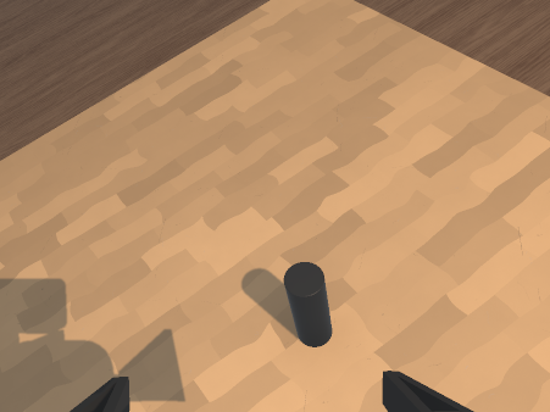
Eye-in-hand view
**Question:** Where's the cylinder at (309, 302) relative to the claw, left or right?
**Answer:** Right

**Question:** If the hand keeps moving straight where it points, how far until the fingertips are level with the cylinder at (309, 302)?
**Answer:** 216 mm

